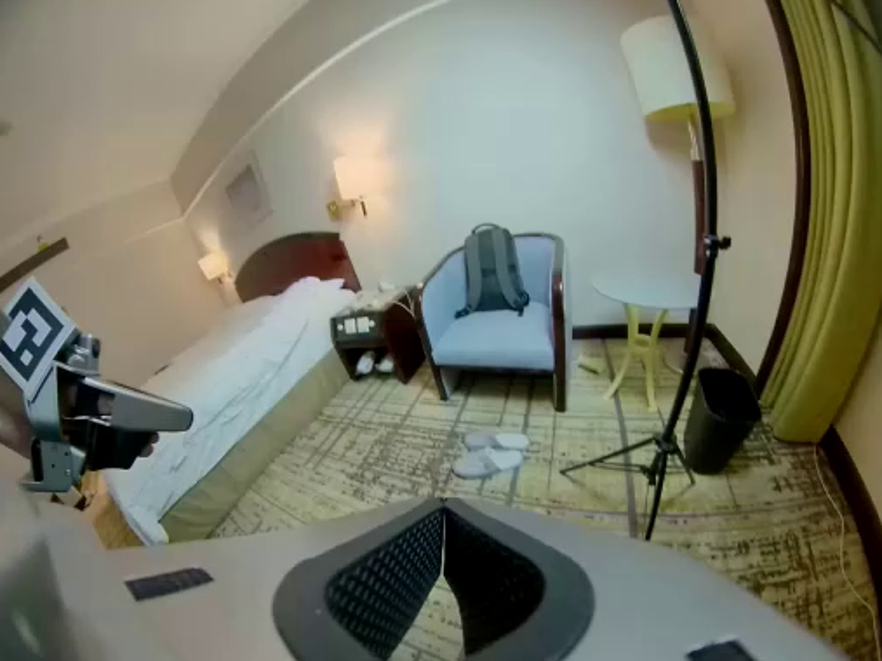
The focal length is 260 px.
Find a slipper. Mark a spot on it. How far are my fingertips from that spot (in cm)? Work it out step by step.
Where the fingertips would meet: at (424, 488), depth: about 10.7 cm
Slipper: at (477, 465), depth: about 105.7 cm
Forward = object depth - fingertip depth = 105.7 - 10.7 = 95.0 cm
Right of the fingertips: about 16.1 cm
Down from the fingertips: about 36.7 cm
Distance = sqrt(forward^2 + right^2 + down^2) = sqrt(95.0^2 + 16.1^2 + 36.7^2) = 103.1 cm
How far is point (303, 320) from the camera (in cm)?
162.1
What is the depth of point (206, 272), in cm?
248.4
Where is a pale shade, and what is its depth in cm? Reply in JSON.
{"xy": [214, 267], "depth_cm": 253.7}
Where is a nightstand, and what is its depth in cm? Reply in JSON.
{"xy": [383, 329], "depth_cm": 157.9}
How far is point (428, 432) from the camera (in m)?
1.329
